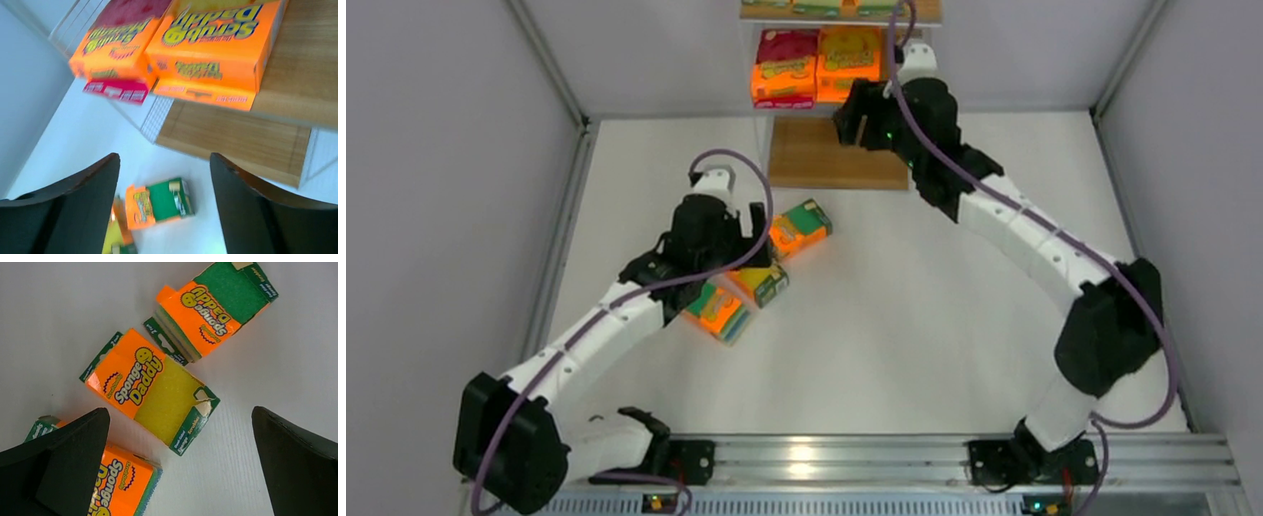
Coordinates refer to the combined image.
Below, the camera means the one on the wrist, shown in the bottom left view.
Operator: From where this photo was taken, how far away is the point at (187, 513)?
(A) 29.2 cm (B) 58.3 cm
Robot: (A) 29.2 cm
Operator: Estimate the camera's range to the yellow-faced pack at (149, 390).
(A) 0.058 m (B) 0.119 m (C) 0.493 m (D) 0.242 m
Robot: (D) 0.242 m
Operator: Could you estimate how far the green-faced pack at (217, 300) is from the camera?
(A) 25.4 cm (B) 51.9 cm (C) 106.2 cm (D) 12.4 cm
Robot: (A) 25.4 cm
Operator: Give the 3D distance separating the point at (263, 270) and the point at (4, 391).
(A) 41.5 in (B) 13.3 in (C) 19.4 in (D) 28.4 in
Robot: (B) 13.3 in
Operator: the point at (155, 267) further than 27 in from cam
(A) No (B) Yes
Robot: (A) No
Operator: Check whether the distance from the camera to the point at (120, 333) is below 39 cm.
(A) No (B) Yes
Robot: (B) Yes
